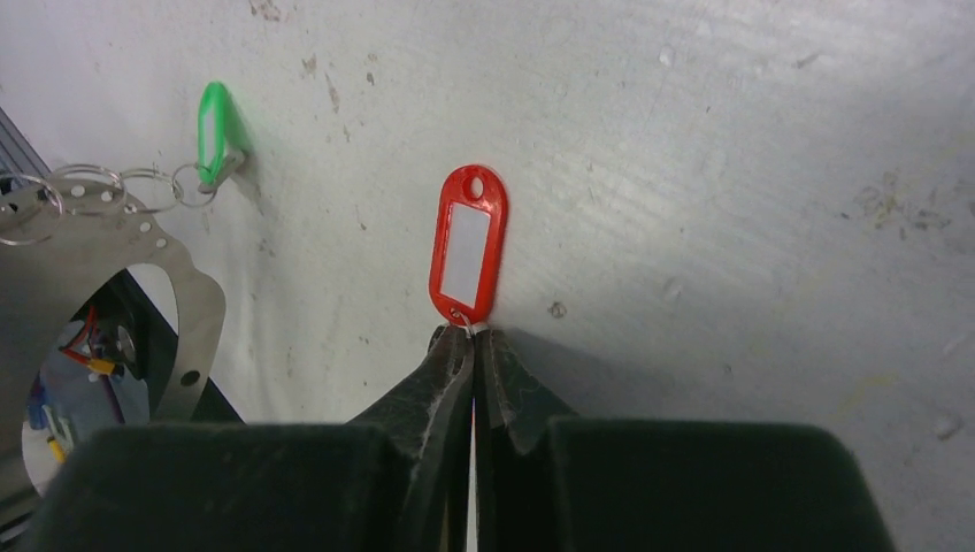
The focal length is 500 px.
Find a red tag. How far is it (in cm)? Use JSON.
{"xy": [471, 217], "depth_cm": 14.6}
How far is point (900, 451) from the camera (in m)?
0.10
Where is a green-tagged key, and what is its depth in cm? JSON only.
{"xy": [221, 158], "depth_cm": 21.7}
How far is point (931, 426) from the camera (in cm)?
9.1
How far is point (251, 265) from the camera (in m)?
0.24
